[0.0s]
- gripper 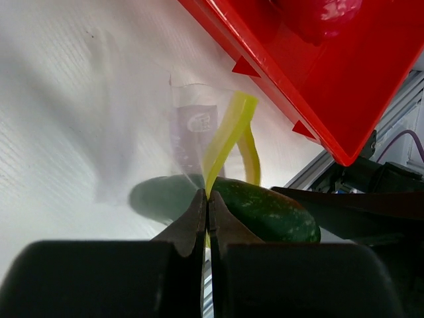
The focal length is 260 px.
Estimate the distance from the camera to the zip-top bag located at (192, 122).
About 28.0 centimeters
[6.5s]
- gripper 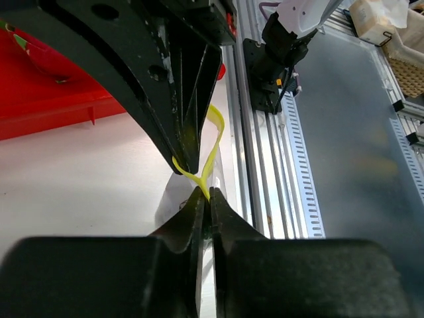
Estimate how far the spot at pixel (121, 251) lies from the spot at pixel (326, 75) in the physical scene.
About 76.2 centimeters
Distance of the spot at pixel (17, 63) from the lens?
About 37.5 centimeters
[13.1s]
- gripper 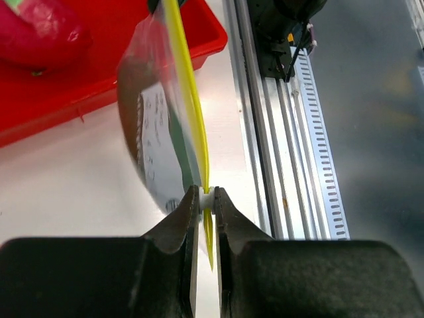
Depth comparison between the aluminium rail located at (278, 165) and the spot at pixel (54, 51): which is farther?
The aluminium rail located at (278, 165)
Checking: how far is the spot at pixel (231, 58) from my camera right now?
About 45.0 centimeters
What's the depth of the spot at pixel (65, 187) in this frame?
About 31.3 centimeters
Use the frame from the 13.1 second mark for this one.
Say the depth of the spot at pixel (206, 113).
About 40.3 centimeters
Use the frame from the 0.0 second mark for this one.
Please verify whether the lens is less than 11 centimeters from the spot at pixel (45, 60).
Nope
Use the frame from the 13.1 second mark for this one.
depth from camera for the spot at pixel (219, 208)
About 11.4 centimeters
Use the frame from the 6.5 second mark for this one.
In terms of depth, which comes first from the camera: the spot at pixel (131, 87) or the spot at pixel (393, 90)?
The spot at pixel (131, 87)
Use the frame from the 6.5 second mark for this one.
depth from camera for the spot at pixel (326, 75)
About 68.7 centimeters
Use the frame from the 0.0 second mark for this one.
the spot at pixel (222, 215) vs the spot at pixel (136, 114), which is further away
The spot at pixel (136, 114)
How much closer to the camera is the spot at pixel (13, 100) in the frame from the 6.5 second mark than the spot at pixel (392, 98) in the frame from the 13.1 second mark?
21.3 centimeters
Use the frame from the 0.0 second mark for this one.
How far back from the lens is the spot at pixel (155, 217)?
About 30.4 centimeters
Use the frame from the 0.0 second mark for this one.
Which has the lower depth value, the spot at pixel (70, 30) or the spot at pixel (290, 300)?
The spot at pixel (290, 300)
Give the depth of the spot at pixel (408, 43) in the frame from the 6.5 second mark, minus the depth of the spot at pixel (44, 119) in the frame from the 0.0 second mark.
87.8 centimeters
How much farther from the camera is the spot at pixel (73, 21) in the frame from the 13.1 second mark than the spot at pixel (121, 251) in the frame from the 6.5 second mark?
25.5 centimeters
